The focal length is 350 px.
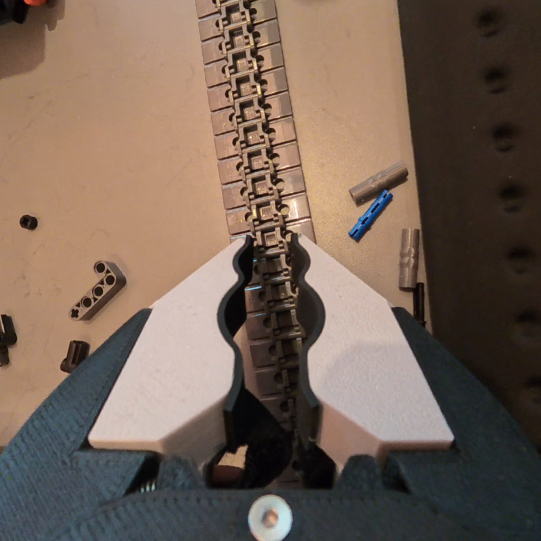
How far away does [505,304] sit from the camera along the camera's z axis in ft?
0.39

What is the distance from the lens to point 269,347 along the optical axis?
0.15 m

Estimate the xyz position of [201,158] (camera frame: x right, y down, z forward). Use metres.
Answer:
(-0.033, -0.053, 0.171)

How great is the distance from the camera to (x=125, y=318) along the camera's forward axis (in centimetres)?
17.3

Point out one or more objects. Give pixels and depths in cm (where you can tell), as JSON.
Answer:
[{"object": "grey linked tread chain", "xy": [247, 93]}, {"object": "pale table", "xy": [108, 138], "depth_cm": 18.4}, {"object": "grey connector pin", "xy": [378, 181], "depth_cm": 14.6}, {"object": "grey sleeve", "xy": [408, 258], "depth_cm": 14.1}, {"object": "grey bent liftarm", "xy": [97, 291], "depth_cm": 17.2}, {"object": "small black bush", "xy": [28, 220], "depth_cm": 18.8}]

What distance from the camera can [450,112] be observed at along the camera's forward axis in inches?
5.12

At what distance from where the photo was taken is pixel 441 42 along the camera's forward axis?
0.13 m

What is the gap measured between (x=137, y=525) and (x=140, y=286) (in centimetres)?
13.5

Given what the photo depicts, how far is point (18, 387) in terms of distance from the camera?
18.2 centimetres

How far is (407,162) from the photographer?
0.494 feet

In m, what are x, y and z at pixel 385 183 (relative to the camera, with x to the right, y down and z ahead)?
(0.048, -0.036, 0.146)

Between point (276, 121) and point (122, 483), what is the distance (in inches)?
5.97

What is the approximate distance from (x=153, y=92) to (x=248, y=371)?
0.15m

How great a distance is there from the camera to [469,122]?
0.416 ft

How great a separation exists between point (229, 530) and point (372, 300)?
0.215ft
